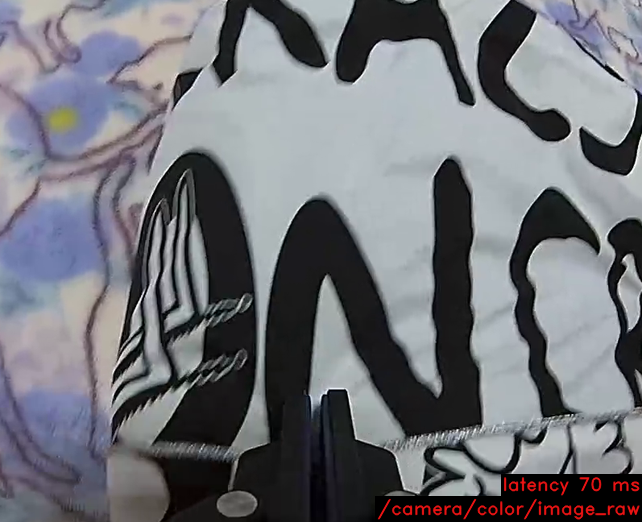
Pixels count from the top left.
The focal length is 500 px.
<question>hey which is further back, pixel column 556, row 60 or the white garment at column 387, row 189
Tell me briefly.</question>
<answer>Pixel column 556, row 60.</answer>
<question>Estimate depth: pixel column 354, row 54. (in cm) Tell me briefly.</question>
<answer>Depth: 16.1 centimetres.</answer>
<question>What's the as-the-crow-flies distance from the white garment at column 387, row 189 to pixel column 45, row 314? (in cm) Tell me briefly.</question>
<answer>About 12.2 centimetres apart.</answer>
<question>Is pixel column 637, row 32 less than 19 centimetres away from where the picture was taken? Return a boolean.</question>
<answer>False</answer>
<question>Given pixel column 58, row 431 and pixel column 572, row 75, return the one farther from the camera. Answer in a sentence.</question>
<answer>The more distant is pixel column 572, row 75.</answer>
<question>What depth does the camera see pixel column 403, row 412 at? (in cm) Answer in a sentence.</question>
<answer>It's roughly 12.9 centimetres from the lens.</answer>
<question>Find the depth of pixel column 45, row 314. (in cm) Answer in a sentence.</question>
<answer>The depth is 15.3 centimetres.</answer>
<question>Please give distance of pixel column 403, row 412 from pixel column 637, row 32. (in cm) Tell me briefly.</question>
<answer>~36.4 centimetres</answer>
